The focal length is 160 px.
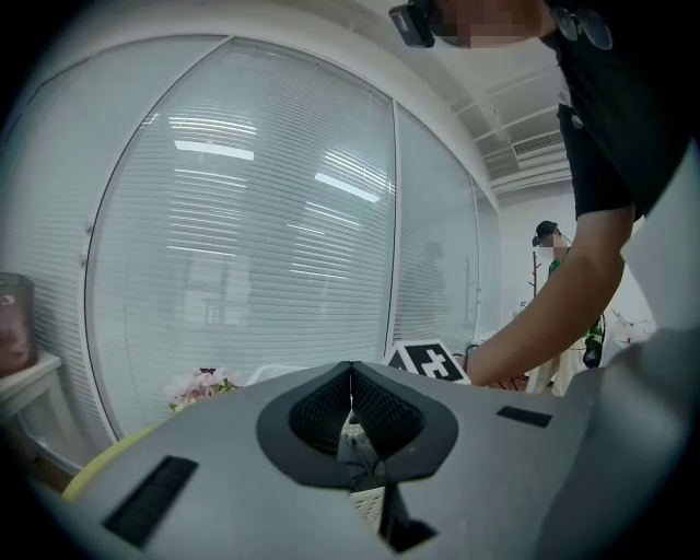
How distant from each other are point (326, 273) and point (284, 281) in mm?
139

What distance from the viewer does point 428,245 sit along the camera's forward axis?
2.736 ft

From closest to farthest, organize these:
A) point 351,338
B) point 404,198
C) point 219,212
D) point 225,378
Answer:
point 225,378
point 219,212
point 351,338
point 404,198

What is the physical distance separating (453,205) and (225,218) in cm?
132.2

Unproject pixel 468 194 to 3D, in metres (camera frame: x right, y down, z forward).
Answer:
(1.072, -0.797, 1.218)

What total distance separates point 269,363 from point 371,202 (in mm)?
704

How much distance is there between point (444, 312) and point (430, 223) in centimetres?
53.7

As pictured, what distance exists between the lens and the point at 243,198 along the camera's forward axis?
413 mm

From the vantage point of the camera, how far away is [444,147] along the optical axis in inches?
41.27

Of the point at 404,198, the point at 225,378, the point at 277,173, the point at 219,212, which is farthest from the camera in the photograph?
the point at 404,198

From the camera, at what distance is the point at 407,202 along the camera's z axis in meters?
0.753

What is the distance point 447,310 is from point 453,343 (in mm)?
283

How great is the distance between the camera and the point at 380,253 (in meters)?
0.668

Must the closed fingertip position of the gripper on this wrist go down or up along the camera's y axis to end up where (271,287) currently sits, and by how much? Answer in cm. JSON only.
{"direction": "up", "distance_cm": 3.6}

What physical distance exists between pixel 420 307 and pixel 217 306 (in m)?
0.836

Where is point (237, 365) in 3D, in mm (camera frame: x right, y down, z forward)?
(-341, 256, 408)

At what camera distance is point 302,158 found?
0.496 metres

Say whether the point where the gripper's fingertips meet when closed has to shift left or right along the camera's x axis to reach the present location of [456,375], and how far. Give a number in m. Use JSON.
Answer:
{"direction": "right", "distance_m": 0.096}

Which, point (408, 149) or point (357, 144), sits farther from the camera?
point (408, 149)

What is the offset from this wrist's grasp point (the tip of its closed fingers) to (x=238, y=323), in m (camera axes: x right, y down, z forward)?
(-0.331, 0.068, 0.306)

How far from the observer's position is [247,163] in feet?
1.340

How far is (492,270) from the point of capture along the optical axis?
4.972 ft

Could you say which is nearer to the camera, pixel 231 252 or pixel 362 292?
pixel 231 252

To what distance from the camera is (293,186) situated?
488 mm

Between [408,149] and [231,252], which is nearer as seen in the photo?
[231,252]

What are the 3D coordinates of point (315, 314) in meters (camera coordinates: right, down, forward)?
(-0.118, 0.110, 0.533)

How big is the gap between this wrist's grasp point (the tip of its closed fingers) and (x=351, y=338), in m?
0.518
